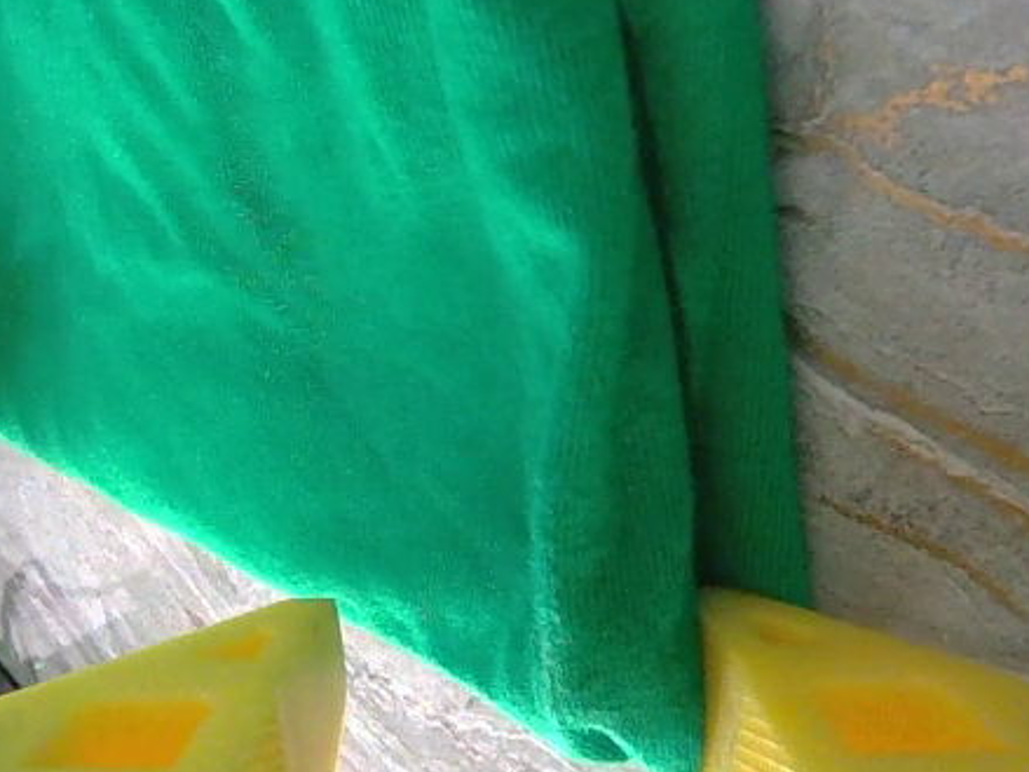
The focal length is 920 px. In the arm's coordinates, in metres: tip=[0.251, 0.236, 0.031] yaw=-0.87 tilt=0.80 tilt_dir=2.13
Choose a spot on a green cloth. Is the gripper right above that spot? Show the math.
Green cloth: at (312, 76)
Where the gripper would land: (540, 615)
Offset right in the image ≈ -0.035 m
Offset up in the image ≈ 0.053 m
Image right, in the arm's axes = (cos(yaw), sin(yaw)) = (cos(-0.87), sin(-0.87)) = (0.645, -0.764)
Image up, in the arm's axes = (-sin(yaw), cos(yaw)) = (0.764, 0.645)
Move = offset right × image right + offset up × image up = -0.035 × (0.645, -0.764) + 0.053 × (0.764, 0.645) = (0.018, 0.061) m
Goal = tip + move = (0.251, 0.236) + (0.018, 0.061) = (0.269, 0.297) m
Length of the move = √(0.018² + 0.061²) = 0.064 m
Lined up (within 0.02 m)? 0.064 ≥ 0.02, so no
